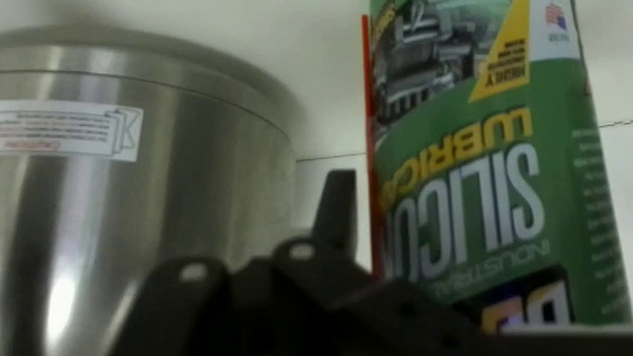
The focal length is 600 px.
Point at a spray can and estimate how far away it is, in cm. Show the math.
Pixel: (478, 99)
Edges: (367, 130), (591, 92)
Apparent span = √((591 - 367)² + (130 - 92)²) = 227 px
Physical span ≈ 6.1 cm
Distance from the camera = focal length × physical span / apparent span = 600 × 6.1 / 227 = 16.1 cm
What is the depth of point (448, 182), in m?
0.143
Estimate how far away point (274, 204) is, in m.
0.261
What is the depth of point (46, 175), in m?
0.201
